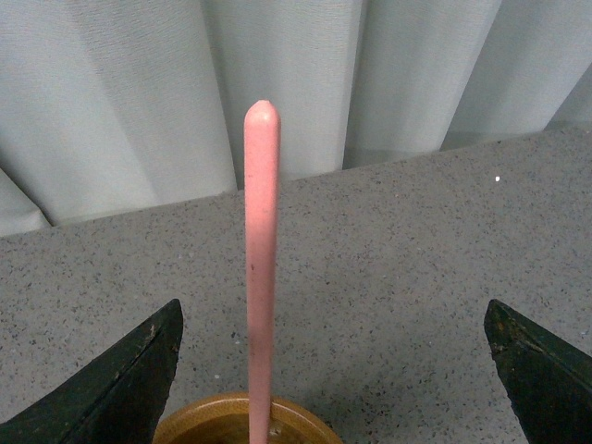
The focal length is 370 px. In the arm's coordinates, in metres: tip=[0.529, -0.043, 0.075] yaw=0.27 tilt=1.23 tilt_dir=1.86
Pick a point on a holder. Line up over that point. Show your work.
Holder: pixel (232, 425)
Going straight down, the gripper lands at: (319, 436)
Error right in the picture: about -0.032 m
Error up in the picture: about -0.019 m (as if seen from straight overhead; perspective puts the point's pixel above the landing spot)
Picture right, in the arm's axes = (cos(yaw), sin(yaw)) = (cos(0.27), sin(0.27)) = (0.964, 0.267)
Picture up, in the arm's axes = (-sin(yaw), cos(yaw)) = (-0.267, 0.964)
Move = error right * picture right + error up * picture up = -0.032 * (0.964, 0.267) + (-0.019) * (-0.267, 0.964) = (-0.026, -0.027) m
Target = tip + move = (0.529, -0.043) + (-0.026, -0.027) = (0.503, -0.070) m
Distance to move = sqrt((-0.026)^2 + (-0.027)^2) = 0.037 m
Already lined up (within 0.02 m)? 0.037 >= 0.02, so no
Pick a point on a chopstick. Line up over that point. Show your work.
Chopstick: pixel (261, 260)
Going straight down, the gripper lands at: (319, 436)
Error right in the picture: about -0.016 m
Error up in the picture: about 0.005 m
Picture right, in the arm's axes = (cos(yaw), sin(yaw)) = (cos(0.27), sin(0.27)) = (0.964, 0.267)
Picture up, in the arm's axes = (-sin(yaw), cos(yaw)) = (-0.267, 0.964)
Move = error right * picture right + error up * picture up = -0.016 * (0.964, 0.267) + 0.005 * (-0.267, 0.964) = (-0.017, 0.001) m
Target = tip + move = (0.529, -0.043) + (-0.017, 0.001) = (0.512, -0.042) m
Distance to move = sqrt((-0.017)^2 + 0.001^2) = 0.017 m
Already lined up (within 0.02 m)? 0.017 < 0.02, so yes
